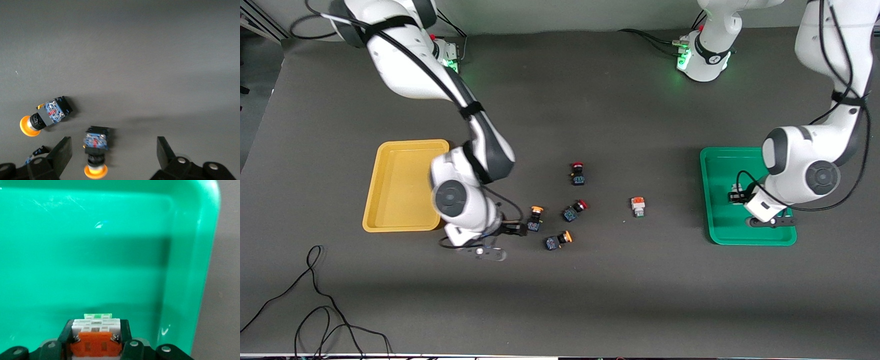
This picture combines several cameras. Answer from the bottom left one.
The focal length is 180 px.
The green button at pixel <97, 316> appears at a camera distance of 5.9 in.
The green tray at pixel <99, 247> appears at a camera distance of 6.8 in.
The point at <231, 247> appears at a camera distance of 7.2 in.
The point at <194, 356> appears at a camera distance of 8.7 in.
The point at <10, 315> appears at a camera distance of 7.5 in.
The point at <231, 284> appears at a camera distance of 7.6 in.
